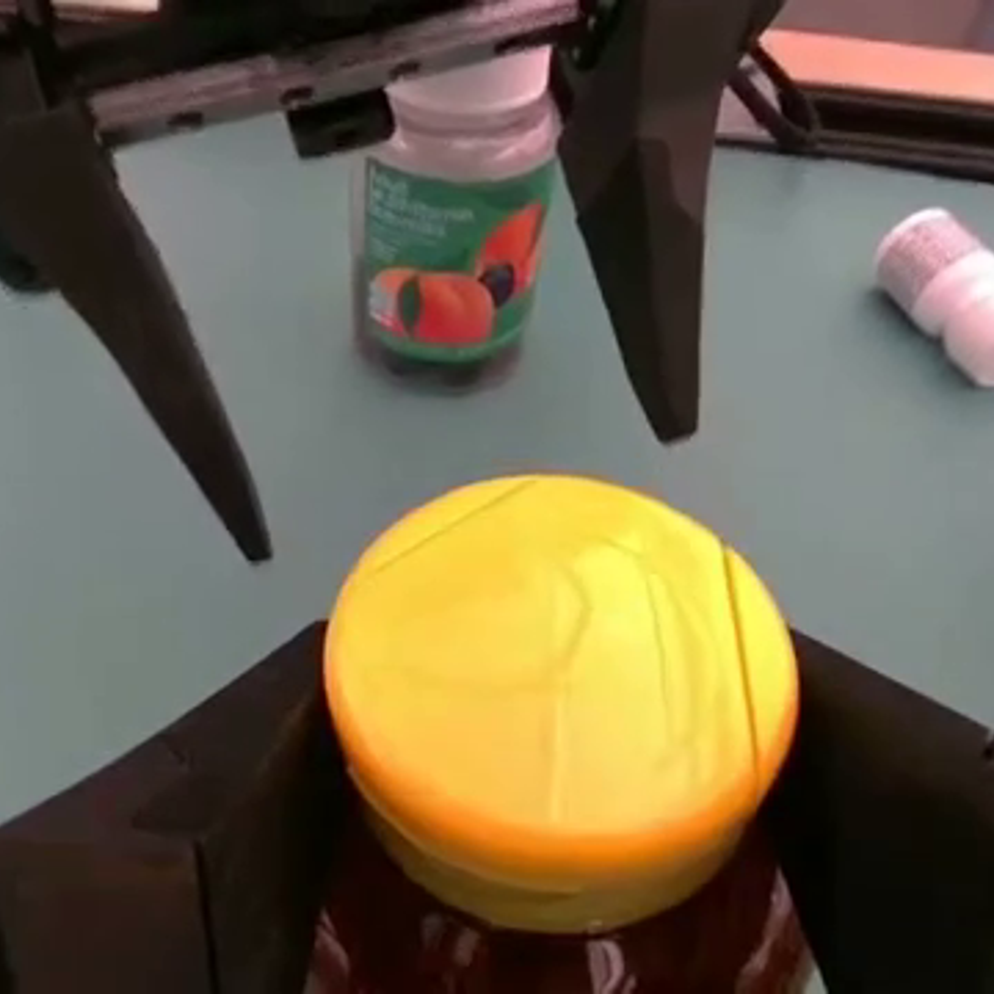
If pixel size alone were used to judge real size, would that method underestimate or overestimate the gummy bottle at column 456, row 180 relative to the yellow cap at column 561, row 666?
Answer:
Underestimate.
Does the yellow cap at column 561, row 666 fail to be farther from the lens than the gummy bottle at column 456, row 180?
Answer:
Yes.
